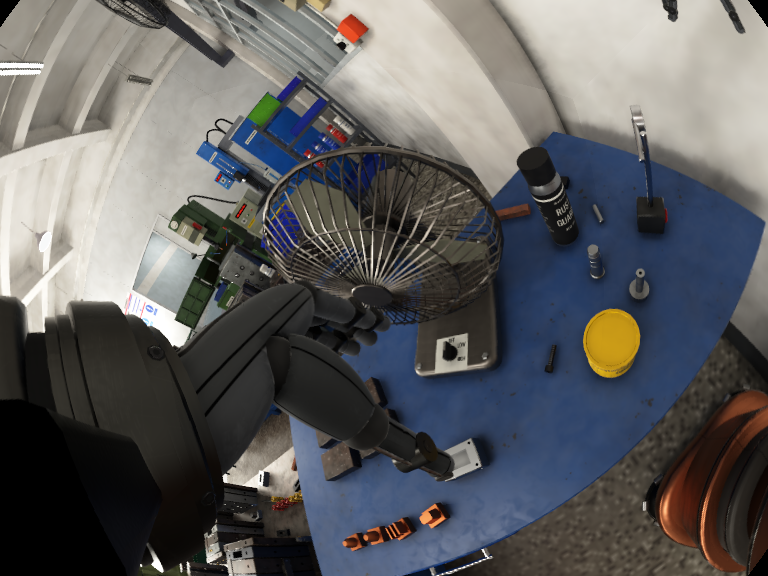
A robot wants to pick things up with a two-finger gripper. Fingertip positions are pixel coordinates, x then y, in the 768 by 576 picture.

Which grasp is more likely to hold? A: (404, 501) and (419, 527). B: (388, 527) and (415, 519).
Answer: B

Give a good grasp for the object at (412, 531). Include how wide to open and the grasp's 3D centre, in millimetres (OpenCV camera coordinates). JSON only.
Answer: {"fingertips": [[401, 513], [404, 543]], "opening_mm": 71, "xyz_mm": [39, 493, 423]}

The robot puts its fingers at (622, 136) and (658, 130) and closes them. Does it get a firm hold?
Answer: Yes

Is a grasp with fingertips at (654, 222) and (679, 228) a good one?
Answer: No

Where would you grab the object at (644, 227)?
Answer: [[627, 147], [651, 144]]

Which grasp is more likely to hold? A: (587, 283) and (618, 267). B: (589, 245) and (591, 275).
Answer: B

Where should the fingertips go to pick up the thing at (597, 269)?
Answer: [[583, 257], [608, 263]]

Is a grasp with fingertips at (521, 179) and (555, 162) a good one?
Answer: Yes

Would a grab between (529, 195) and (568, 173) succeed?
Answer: No

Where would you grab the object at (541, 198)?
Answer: [[519, 180], [558, 162]]

